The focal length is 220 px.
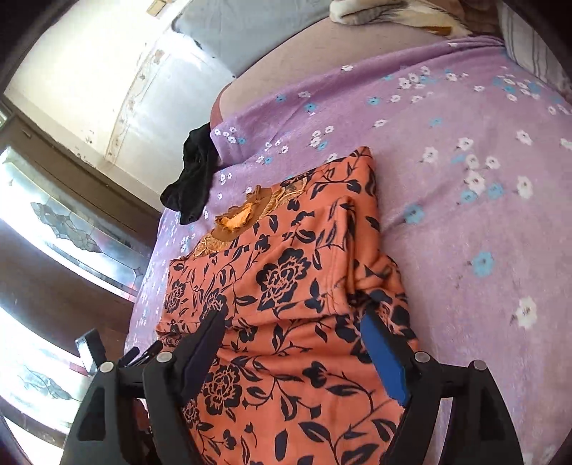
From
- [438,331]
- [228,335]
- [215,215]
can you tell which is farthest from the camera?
[215,215]

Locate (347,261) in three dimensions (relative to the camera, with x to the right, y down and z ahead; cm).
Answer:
(5.0, 0.8, 18.5)

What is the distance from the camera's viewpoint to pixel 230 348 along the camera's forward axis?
0.251 m

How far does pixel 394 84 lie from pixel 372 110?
8.5cm

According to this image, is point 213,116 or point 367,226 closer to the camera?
point 367,226

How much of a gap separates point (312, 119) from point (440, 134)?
0.283 meters

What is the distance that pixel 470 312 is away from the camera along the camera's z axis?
0.118 meters

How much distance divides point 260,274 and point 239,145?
17.27 inches

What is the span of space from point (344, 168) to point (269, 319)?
7.77 inches

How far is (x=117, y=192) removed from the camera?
99.3 centimetres

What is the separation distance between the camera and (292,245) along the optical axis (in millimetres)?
251

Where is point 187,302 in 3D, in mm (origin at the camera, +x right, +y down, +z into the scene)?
(-188, 93, 366)

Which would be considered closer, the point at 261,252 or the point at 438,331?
the point at 438,331

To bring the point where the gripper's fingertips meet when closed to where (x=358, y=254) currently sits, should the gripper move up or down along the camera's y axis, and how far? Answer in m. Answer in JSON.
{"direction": "up", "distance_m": 0.035}

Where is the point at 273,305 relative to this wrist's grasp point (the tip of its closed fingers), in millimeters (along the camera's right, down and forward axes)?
(-18, 20, 99)

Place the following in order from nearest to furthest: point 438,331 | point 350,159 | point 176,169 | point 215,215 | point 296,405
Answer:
point 438,331 < point 296,405 < point 350,159 < point 215,215 < point 176,169

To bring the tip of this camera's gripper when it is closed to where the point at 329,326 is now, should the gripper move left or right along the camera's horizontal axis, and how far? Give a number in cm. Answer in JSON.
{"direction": "right", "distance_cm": 3.4}

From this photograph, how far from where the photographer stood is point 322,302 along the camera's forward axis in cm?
19.1

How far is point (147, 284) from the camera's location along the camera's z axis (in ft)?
2.234

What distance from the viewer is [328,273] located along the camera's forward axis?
0.649 feet

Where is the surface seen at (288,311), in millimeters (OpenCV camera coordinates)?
(-1, 58, 212)

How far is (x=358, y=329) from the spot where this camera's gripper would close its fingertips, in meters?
0.077

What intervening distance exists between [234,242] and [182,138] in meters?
0.833

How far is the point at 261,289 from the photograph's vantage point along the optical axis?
0.259 m

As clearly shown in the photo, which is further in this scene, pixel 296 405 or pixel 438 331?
pixel 296 405

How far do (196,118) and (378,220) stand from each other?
0.924 m

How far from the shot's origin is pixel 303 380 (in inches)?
6.71
